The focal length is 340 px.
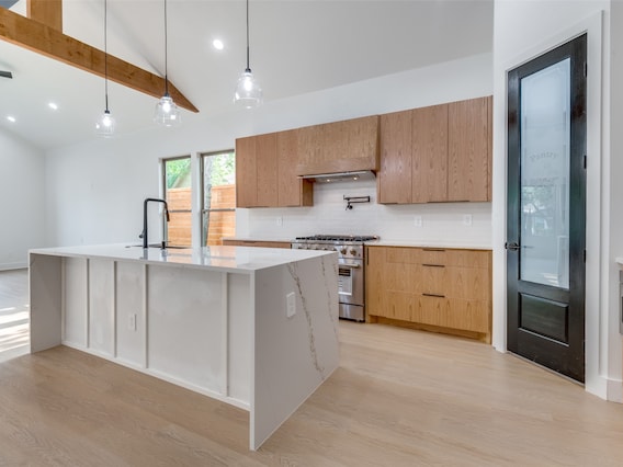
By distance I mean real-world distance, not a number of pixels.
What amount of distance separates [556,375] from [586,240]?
1.01 metres

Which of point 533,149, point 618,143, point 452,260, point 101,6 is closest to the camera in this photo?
point 618,143

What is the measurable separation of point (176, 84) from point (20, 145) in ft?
17.3

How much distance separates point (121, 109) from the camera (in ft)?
19.5

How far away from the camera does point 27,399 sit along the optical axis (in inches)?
80.8

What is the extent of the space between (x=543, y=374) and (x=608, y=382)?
15.5 inches

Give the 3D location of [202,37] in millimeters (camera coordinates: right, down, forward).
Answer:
(-1363, -2437, 4136)

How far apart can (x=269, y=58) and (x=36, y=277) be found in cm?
349

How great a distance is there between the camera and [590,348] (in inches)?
91.1

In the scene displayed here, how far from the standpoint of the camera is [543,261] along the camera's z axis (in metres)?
2.67

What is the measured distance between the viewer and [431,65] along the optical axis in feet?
12.9

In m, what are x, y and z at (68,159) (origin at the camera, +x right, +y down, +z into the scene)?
(-5.71, -1.74, 7.67)

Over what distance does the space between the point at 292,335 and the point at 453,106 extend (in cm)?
283

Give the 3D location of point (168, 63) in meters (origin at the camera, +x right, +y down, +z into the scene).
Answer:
(-2.08, -2.48, 4.81)

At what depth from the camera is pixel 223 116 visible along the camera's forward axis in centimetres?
552

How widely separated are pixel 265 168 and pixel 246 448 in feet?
11.6

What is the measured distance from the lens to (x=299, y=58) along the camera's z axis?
13.6ft

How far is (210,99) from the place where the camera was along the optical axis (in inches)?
207

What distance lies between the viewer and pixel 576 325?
7.85 feet

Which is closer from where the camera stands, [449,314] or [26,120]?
[449,314]

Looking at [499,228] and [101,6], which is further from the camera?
[101,6]

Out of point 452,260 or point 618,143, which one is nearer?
point 618,143

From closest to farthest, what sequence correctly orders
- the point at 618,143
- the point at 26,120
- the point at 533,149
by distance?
the point at 618,143, the point at 533,149, the point at 26,120
